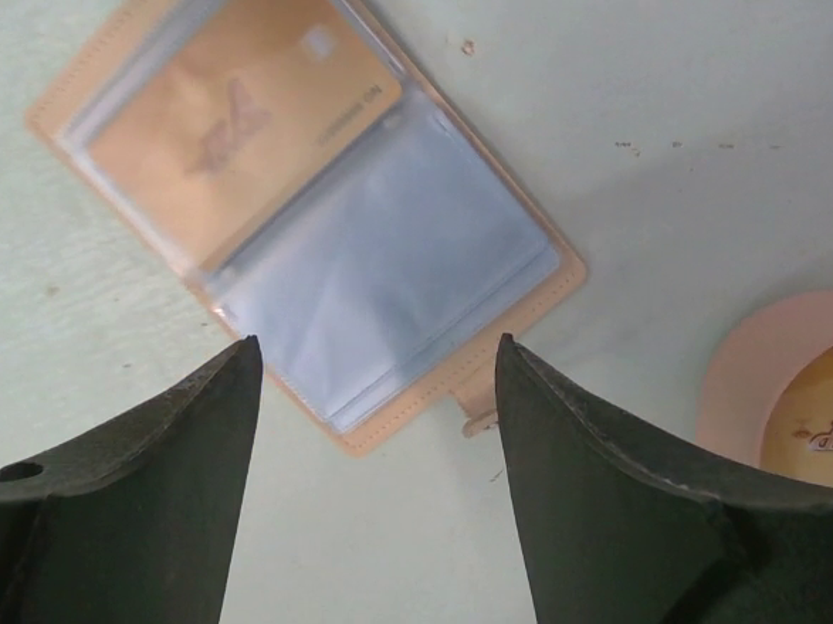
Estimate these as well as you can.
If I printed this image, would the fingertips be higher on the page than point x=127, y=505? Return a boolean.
True.
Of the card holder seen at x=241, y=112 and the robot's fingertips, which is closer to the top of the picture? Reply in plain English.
The card holder seen at x=241, y=112 is nearer the top of the picture than the robot's fingertips.
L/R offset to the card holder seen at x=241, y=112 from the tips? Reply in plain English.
The side offset from the fingertips to the card holder seen at x=241, y=112 works out to 41 millimetres left.
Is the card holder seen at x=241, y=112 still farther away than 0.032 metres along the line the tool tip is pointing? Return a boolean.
true
